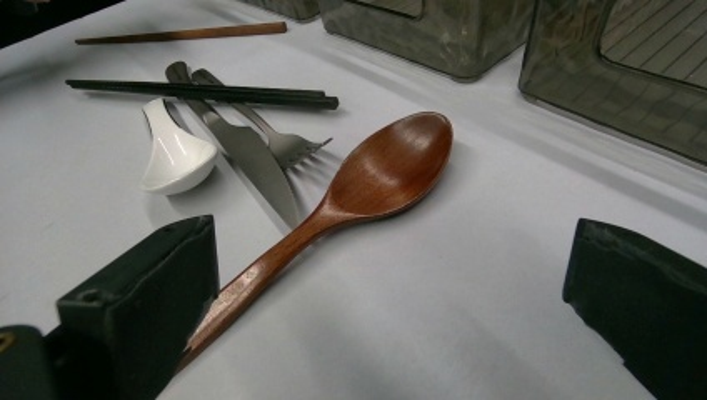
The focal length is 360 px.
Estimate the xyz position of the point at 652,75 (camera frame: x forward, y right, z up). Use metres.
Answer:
(0.144, 0.120, 0.050)

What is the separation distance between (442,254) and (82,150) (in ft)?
0.828

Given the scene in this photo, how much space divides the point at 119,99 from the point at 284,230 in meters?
0.220

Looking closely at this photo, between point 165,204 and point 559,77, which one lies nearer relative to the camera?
point 559,77

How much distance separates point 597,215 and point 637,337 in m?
0.089

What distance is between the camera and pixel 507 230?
0.480ft

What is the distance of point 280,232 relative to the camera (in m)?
0.167

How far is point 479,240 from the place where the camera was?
0.479 ft

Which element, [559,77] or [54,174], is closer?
[559,77]

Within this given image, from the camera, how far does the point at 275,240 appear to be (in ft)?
0.539

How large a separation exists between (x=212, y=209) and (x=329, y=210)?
0.068 meters

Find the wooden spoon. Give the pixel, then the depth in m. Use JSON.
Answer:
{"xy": [376, 179], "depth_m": 0.163}

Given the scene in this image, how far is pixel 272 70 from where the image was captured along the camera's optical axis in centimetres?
27.1

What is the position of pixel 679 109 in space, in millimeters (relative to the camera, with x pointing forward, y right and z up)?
(143, 130, 36)

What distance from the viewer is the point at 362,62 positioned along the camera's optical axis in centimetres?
25.2

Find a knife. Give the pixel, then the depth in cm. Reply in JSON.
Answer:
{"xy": [250, 154], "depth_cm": 20.2}

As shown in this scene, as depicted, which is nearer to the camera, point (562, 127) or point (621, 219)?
point (621, 219)

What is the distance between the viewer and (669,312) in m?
0.061

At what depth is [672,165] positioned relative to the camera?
0.497 feet
